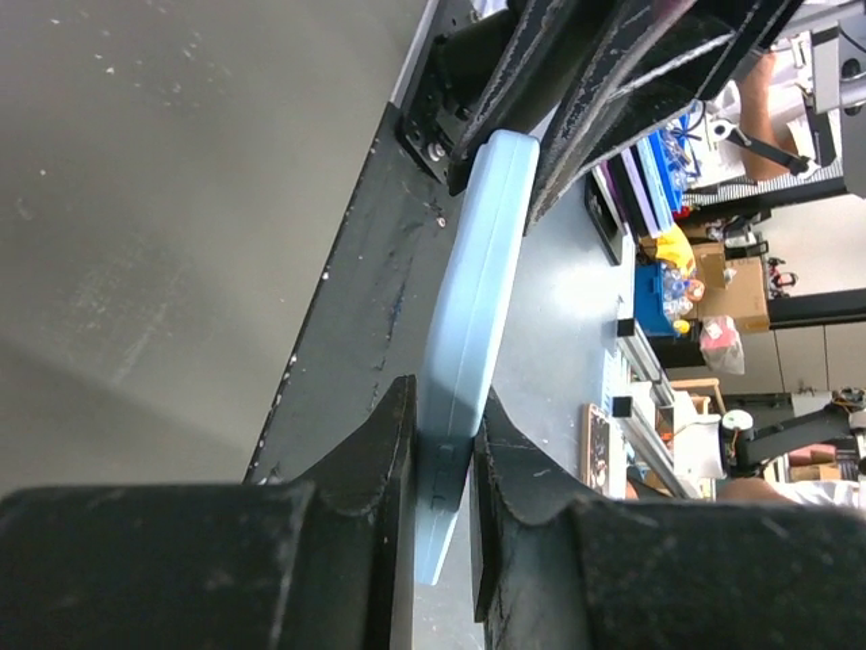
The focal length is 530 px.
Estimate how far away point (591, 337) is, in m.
0.678
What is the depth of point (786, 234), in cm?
420.8
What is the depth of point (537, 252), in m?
0.560
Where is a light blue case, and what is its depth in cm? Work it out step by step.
Location: (467, 325)
Edge pixels: (426, 348), (494, 363)
Apparent span = sqrt((494 - 426)**2 + (363 - 348)**2) = 70 px
Real span ~ 1.2 cm
Depth = focal length * real span / apparent span = 530 * 1.2 / 70 = 9.1 cm
